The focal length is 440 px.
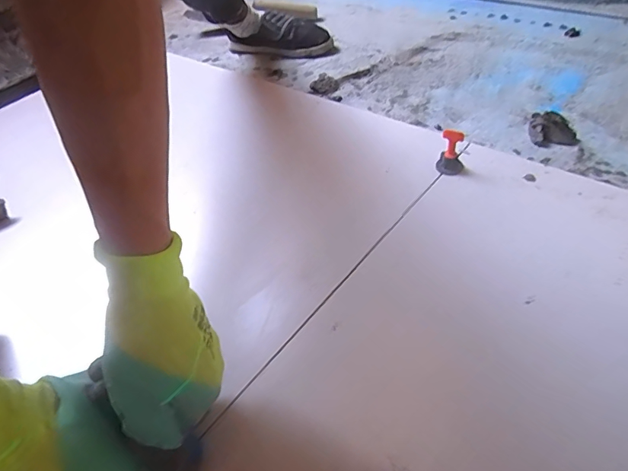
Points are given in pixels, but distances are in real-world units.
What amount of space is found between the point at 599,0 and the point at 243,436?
1.03 m

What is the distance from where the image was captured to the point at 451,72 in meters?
0.82

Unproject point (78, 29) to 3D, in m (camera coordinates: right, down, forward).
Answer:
(-0.125, -0.110, 0.235)

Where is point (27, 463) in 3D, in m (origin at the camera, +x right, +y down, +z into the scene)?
(-0.175, 0.139, 0.266)

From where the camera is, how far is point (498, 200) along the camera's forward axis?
515mm

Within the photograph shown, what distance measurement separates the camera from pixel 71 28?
0.24m

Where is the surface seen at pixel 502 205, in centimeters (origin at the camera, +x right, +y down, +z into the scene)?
(22.1, -3.5, 50.9)

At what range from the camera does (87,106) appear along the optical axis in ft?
0.82

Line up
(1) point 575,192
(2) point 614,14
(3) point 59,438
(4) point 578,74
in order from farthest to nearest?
(2) point 614,14 > (4) point 578,74 > (1) point 575,192 > (3) point 59,438

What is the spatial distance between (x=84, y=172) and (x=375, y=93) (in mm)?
629

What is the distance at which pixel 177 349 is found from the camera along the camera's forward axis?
0.896ft

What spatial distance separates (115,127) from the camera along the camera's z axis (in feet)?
0.81

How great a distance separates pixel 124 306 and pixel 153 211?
0.197 ft

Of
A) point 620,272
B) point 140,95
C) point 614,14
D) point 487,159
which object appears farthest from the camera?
point 614,14

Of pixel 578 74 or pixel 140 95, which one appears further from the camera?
pixel 578 74

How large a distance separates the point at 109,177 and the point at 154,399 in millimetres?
138

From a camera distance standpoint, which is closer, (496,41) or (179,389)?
(179,389)

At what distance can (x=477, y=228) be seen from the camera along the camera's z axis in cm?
49.3

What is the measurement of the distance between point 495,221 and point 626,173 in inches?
9.08

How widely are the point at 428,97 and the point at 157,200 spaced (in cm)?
62.8

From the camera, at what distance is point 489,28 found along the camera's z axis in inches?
34.92

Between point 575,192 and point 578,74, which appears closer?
point 575,192

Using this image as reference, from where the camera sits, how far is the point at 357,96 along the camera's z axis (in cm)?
80.0
